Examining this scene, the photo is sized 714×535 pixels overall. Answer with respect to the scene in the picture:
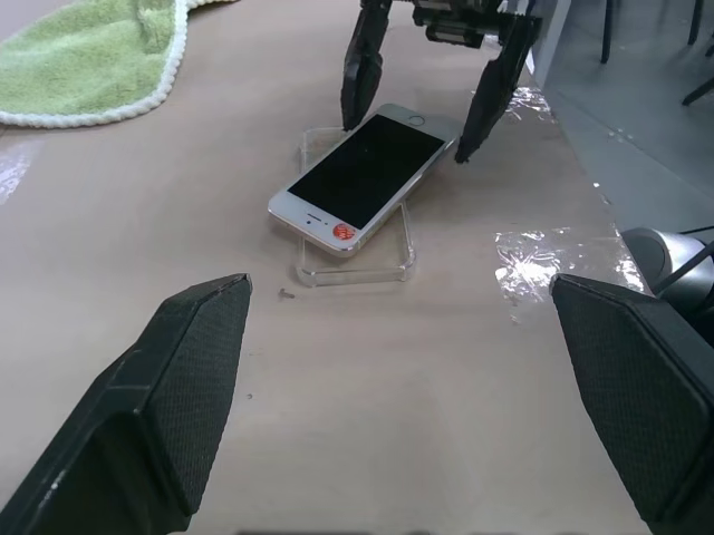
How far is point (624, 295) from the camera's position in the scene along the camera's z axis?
7.8 centimetres

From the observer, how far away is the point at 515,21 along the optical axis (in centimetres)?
21.3

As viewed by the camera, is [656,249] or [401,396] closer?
[401,396]

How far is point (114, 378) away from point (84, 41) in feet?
1.212

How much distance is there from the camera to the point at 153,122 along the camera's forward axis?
11.43 inches

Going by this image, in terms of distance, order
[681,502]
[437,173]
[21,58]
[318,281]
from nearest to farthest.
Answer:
[681,502], [318,281], [437,173], [21,58]

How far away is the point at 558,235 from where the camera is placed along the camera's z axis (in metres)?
0.221

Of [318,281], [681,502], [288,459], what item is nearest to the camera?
[681,502]

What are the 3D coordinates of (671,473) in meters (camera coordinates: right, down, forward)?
(0.045, 0.030, 0.062)

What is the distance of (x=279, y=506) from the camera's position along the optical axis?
145 mm

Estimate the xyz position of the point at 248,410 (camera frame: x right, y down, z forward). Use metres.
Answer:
(-0.041, 0.054, 0.166)

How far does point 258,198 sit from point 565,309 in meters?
0.185

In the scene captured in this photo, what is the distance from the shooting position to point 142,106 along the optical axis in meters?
0.293

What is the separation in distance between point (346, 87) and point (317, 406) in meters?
0.179

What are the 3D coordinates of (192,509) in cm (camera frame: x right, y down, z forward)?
(-2.6, 3.8, 6.9)

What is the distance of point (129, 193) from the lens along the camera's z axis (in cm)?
24.6

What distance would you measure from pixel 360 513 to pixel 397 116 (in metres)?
0.212

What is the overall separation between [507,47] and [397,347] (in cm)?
15.5

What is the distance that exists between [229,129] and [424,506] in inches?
9.47

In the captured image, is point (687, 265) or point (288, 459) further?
point (687, 265)

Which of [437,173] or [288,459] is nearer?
[288,459]

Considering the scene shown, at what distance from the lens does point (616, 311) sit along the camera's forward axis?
0.075 meters

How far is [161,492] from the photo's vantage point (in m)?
0.065
